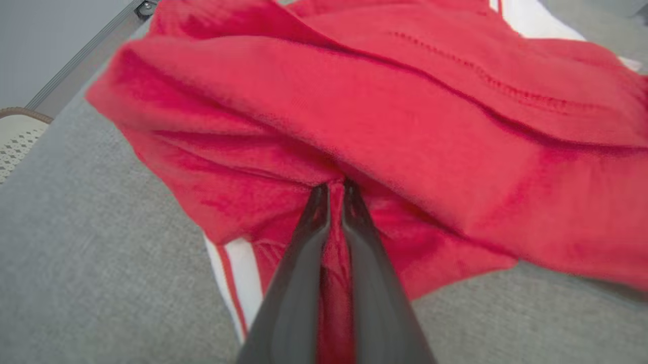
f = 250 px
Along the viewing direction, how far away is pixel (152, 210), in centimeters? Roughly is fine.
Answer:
12 centimeters
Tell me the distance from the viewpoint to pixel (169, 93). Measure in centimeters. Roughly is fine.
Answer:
11 centimeters
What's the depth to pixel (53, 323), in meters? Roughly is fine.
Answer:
0.10 meters
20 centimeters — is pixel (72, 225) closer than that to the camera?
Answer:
yes
